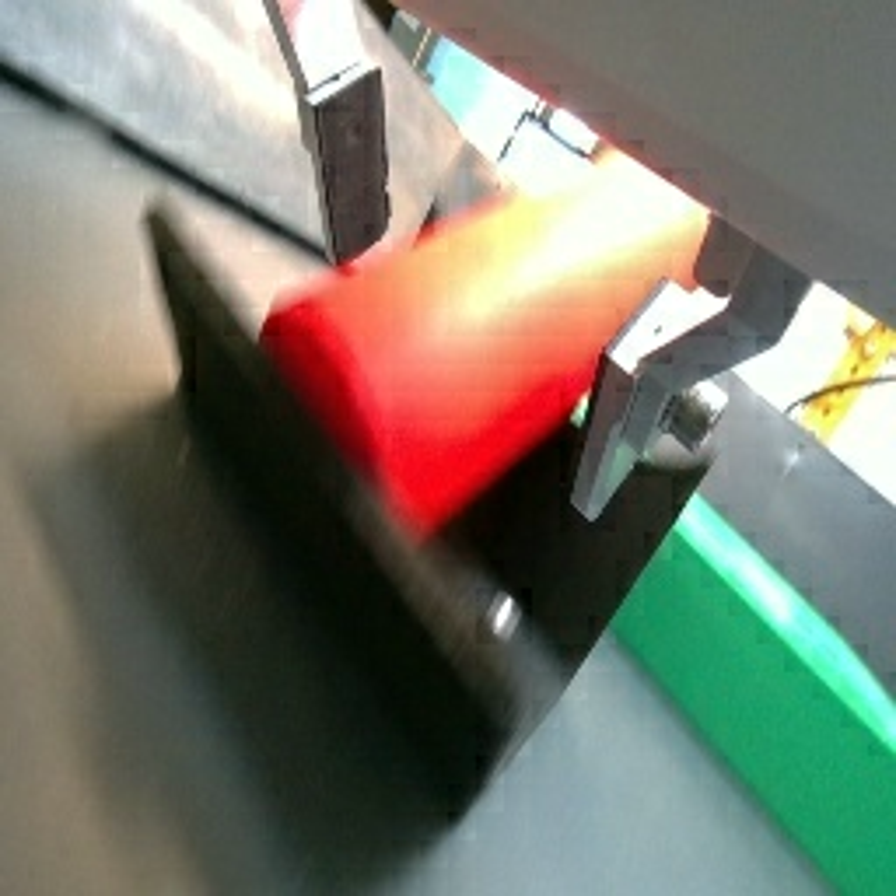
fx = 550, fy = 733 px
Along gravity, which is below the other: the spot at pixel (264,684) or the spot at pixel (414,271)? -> spot at pixel (264,684)
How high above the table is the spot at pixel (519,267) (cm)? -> 7.5
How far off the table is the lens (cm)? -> 7.4
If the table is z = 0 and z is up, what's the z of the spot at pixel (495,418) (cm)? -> 5.2
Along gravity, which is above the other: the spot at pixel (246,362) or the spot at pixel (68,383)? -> spot at pixel (246,362)
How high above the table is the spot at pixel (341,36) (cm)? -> 8.6
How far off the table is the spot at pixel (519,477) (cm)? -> 3.4
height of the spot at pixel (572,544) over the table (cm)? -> 3.2
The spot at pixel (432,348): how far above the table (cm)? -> 5.6
